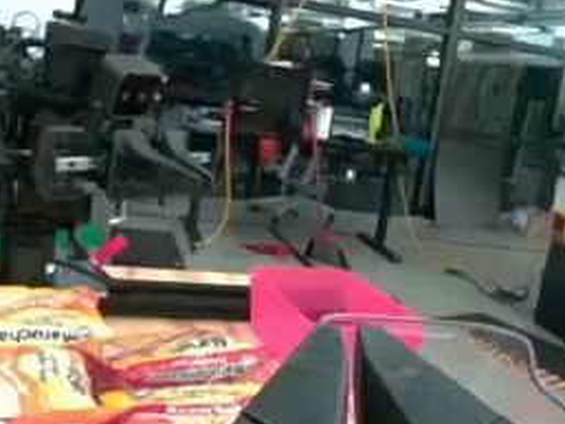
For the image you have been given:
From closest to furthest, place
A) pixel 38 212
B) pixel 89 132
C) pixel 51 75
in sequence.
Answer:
pixel 89 132
pixel 51 75
pixel 38 212

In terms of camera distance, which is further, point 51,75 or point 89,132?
point 51,75

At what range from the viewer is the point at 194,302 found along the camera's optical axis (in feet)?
2.606

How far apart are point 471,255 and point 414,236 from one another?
509mm

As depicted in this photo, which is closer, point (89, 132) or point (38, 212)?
point (89, 132)

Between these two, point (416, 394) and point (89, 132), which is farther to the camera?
point (89, 132)

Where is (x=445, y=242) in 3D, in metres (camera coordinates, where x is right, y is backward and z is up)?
(1.213, -5.341, -0.232)

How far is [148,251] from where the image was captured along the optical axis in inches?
92.95

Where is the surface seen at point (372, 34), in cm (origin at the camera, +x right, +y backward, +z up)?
(62.4, -501.6, 122.7)

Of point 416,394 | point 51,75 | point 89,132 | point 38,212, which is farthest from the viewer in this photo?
point 38,212

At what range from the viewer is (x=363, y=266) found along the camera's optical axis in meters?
4.443

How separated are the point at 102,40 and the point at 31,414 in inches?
12.96

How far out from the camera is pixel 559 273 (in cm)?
372.7

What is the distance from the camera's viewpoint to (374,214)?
5.416m

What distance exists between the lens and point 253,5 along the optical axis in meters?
4.599

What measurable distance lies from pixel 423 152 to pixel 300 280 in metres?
4.414

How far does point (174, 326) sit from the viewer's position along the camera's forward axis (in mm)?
759

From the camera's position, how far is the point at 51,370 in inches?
20.69

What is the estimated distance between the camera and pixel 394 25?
200.50 inches

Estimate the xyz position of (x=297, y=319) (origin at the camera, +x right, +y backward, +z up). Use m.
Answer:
(0.014, -0.653, -0.099)

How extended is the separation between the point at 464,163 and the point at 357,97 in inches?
45.90

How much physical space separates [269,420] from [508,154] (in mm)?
5818

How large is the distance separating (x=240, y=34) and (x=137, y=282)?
3.942 meters
